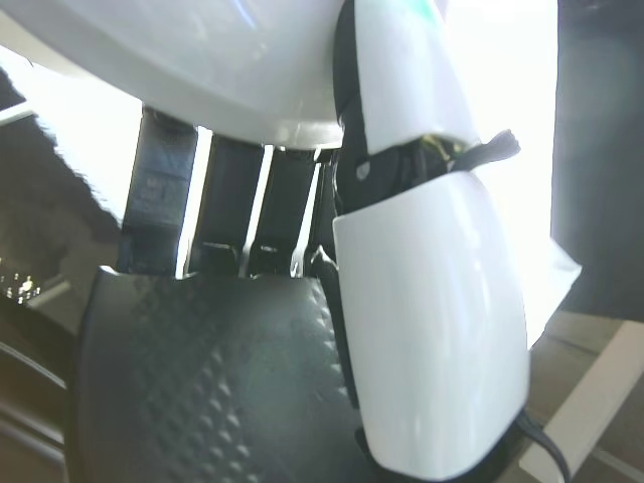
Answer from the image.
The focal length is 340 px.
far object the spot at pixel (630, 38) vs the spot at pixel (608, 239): the spot at pixel (608, 239)
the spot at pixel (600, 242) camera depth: 74.3cm
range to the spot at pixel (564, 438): 175.8cm
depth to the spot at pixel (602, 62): 56.4cm
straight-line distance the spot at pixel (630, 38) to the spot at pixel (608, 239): 39.8cm
